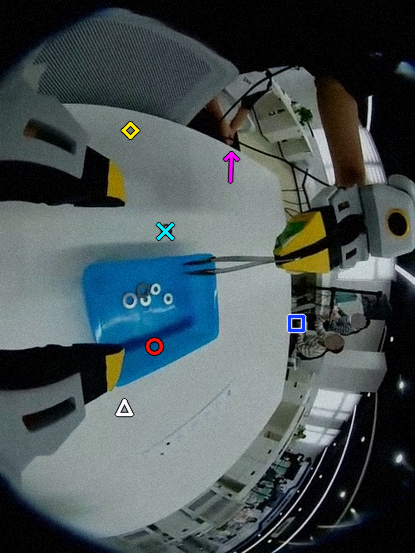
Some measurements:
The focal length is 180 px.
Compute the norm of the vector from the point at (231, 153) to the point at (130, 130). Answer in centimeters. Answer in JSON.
{"estimate_cm": 26.9}
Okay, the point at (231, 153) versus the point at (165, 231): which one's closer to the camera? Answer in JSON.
{"estimate": "point at (165, 231)"}
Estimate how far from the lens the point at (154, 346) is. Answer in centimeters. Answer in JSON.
{"estimate_cm": 22.4}
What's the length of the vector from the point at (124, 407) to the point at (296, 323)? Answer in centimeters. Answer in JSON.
{"estimate_cm": 225.5}
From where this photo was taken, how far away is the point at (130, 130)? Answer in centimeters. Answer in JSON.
{"estimate_cm": 18.6}
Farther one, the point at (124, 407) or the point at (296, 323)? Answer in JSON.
{"estimate": "point at (296, 323)"}
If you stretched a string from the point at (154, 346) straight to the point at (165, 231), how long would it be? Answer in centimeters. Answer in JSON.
{"estimate_cm": 15.9}
